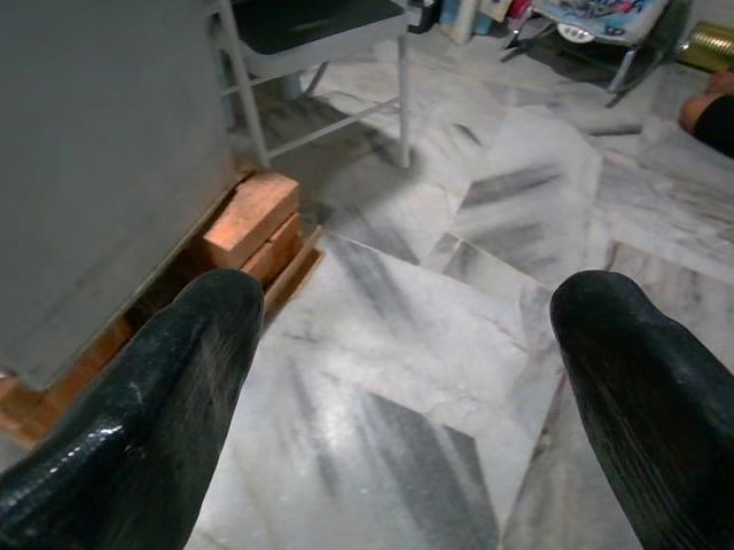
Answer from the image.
**Question:** Can you tell if pixel (516,414) is closer to the camera than pixel (452,220)?
1: No
2: Yes
**Answer:** 2: Yes

**Question:** Can you tell if pixel (478,312) is closer to the camera than pixel (497,212)?
1: No
2: Yes
**Answer:** 2: Yes

**Question:** Can you tell if pixel (708,287) is closer to the camera than pixel (653,448)?
1: No
2: Yes
**Answer:** 1: No

**Question:** I'd like to know the distance between pixel (478,312) and pixel (497,212).
1: 30.0 cm
2: 42.8 cm
**Answer:** 1: 30.0 cm

**Question:** Work out how far pixel (327,221) is from the camera's viewpoint.
1: 192.4 cm
2: 106.1 cm
**Answer:** 2: 106.1 cm

**Question:** Give the 3D distance separating pixel (653,448) and pixel (327,221).
1: 23.9 cm
2: 101.1 cm
3: 62.5 cm
4: 38.7 cm
**Answer:** 2: 101.1 cm

**Question:** How far is it from pixel (516,414) over to pixel (452,220)?
1: 24.9 cm
2: 46.5 cm
**Answer:** 2: 46.5 cm

